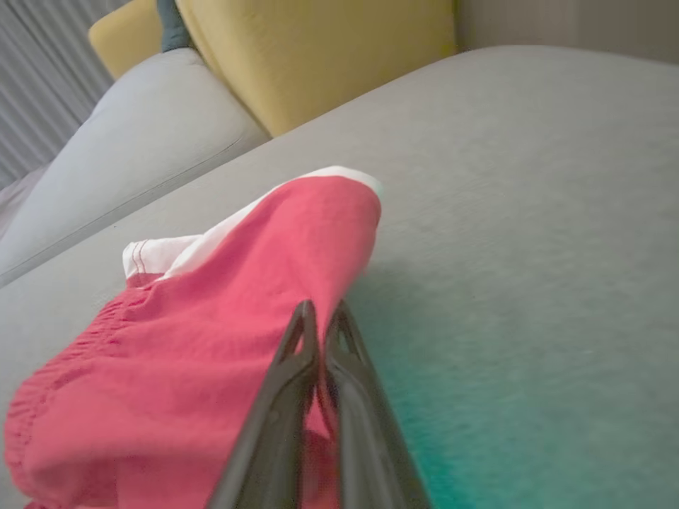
Which is farther from the spot the photo was taken from, pixel (395,293) or pixel (518,154)?

pixel (518,154)

I need to know which of pixel (107,186) and pixel (158,106) is farther from the camera.

pixel (158,106)

Pixel (271,119) is how far from the camera? I need it in millimetres.

579

Distance between pixel (271,119) and pixel (518,154) please
I need it in millimetres.

447

What distance separates pixel (610,408) from the camera? I need it in millimetres.

115

If I'm looking through this camera, how far away is pixel (411,382)? I need it in millimetres.

139

